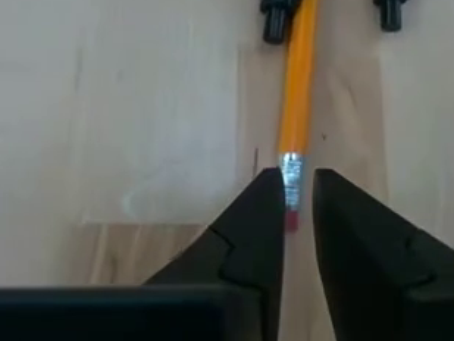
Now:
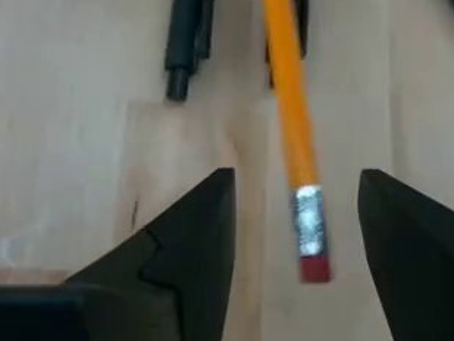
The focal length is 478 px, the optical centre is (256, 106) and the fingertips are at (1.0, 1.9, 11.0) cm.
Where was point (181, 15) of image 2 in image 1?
out of view
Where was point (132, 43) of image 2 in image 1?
out of view
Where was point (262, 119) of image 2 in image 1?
[375, 63]
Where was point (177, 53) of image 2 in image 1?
out of view
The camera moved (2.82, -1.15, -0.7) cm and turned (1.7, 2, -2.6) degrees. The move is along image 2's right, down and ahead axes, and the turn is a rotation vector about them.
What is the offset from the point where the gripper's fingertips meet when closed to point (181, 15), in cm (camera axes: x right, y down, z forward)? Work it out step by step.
In image 1: out of view, so can't triangulate
Depth ≈ 14.5 cm
Right of the camera = (x − centre x) × depth / focal length = (181 − 256) × 14.5 / 478 = -2.3 cm
Down from the camera = (y − centre y) × depth / focal length = (15 − 106) × 14.5 / 478 = -2.8 cm
From the fingertips = (right, down, depth) − fingertips = (-2.3, -2.8, 14.5) − (1.0, 1.9, 11.0) = (-3.3, -4.7, 3.5) cm
Between the fingers? no
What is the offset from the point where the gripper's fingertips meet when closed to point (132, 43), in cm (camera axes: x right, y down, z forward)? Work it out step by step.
In image 1: out of view, so can't triangulate
Depth ≈ 14.5 cm
Right of the camera = (x − centre x) × depth / focal length = (132 − 256) × 14.5 / 478 = -3.8 cm
Down from the camera = (y − centre y) × depth / focal length = (43 − 106) × 14.5 / 478 = -1.9 cm
From the fingertips = (right, down, depth) − fingertips = (-3.8, -1.9, 14.5) − (1.0, 1.9, 11.0) = (-4.8, -3.8, 3.5) cm
Between the fingers? no
